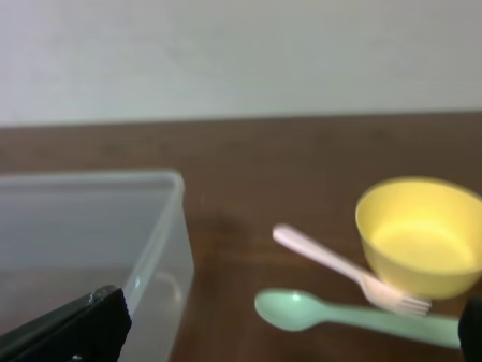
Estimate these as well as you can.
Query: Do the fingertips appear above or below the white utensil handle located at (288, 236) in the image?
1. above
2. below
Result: 2
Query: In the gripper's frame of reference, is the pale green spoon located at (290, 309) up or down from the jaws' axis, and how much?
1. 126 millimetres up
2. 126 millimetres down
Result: 2
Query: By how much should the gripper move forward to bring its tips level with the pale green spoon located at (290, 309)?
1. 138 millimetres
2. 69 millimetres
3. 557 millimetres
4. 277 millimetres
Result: 1
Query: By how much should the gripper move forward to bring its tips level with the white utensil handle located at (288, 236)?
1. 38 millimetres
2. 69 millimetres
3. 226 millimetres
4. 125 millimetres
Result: 3
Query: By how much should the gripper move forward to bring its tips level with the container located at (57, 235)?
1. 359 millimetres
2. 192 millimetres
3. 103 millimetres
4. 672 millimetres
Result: 2
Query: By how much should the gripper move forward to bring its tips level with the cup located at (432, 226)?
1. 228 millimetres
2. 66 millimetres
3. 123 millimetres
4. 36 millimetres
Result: 1
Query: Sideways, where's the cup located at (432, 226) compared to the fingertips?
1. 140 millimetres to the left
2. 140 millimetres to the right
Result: 2
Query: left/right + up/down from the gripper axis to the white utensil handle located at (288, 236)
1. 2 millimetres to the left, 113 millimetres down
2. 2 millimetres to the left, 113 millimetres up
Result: 1
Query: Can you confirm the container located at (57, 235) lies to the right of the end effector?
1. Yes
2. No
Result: 2
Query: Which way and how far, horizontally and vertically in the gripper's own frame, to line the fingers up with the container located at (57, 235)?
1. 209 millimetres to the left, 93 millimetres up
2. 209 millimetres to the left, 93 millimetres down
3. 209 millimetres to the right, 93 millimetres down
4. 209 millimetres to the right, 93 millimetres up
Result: 2
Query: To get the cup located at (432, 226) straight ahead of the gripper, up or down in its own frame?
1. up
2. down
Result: 2
